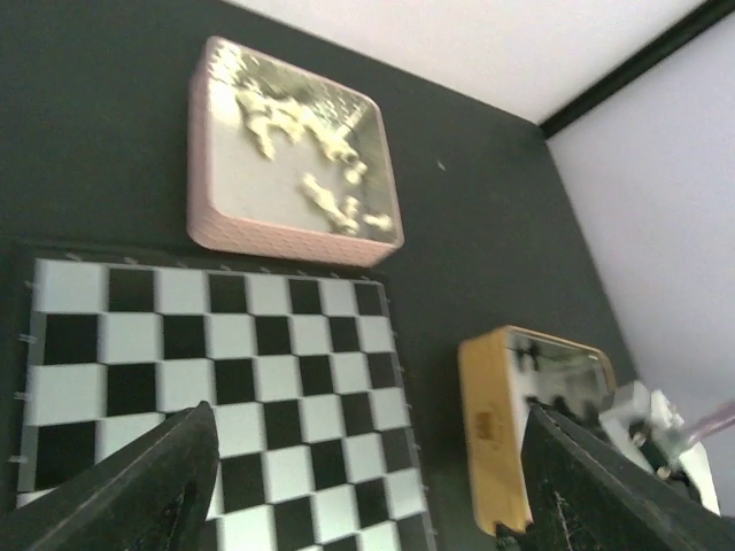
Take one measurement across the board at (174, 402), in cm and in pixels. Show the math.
Real span: about 26.5 cm
Endpoints: (16, 393), (409, 417)
Span in the image = sqrt((409 - 16)^2 + (417 - 393)^2) = 394 px
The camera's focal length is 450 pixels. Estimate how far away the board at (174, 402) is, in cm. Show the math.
Depth = focal length * real span / span in the image = 450 * 26.5 / 394 = 30.3 cm
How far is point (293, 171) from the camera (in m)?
0.42
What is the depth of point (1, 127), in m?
0.30
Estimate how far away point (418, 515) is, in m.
0.34
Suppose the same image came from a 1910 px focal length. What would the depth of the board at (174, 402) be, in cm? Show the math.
Depth = focal length * real span / span in the image = 1910 * 26.5 / 394 = 128.5 cm
